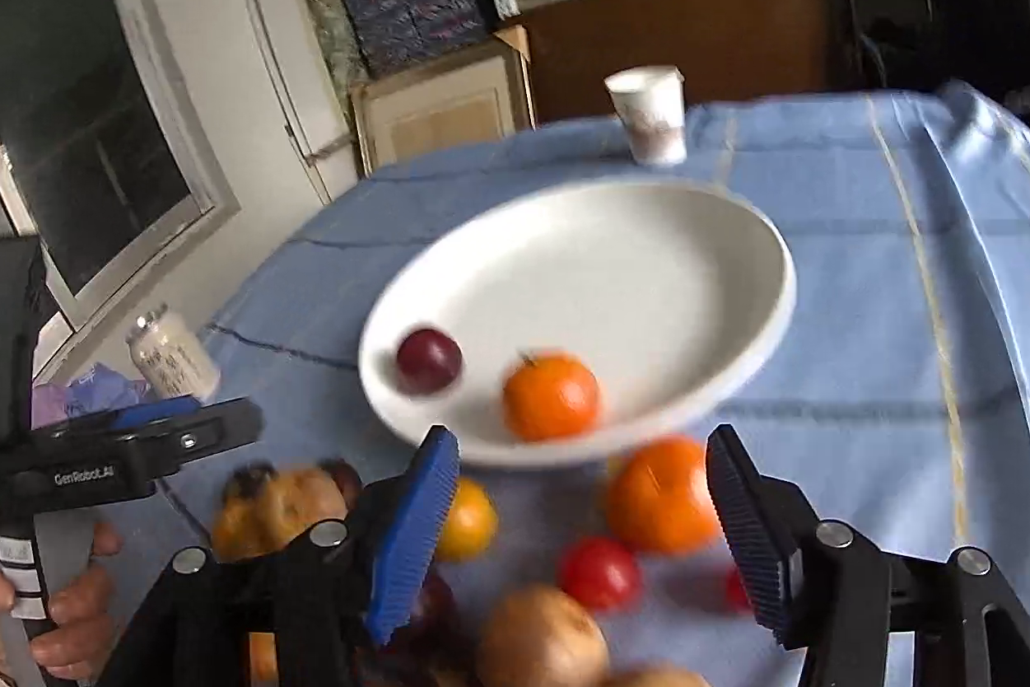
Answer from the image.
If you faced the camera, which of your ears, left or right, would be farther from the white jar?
left
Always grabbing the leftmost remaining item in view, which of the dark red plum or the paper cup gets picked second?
the paper cup
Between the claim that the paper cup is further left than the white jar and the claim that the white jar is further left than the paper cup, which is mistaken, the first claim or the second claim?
the first claim
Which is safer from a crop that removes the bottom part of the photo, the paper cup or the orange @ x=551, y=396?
the paper cup
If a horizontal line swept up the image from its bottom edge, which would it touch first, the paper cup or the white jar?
the white jar
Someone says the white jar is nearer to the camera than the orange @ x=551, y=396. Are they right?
no
